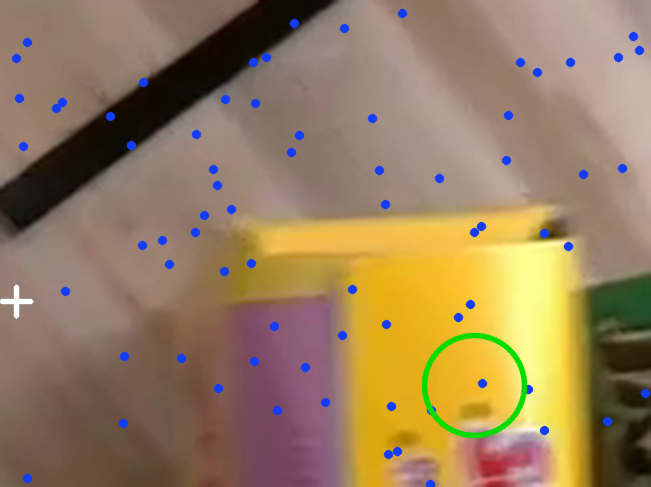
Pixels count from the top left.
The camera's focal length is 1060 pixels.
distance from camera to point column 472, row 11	9.9 in.
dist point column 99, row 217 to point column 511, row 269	5.0 in.
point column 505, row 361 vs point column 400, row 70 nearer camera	Point column 505, row 361.
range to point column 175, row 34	9.4 in.
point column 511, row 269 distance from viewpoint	5.0 in.
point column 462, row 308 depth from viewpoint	4.9 in.
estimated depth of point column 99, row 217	9.1 in.
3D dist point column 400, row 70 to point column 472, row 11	0.9 in.
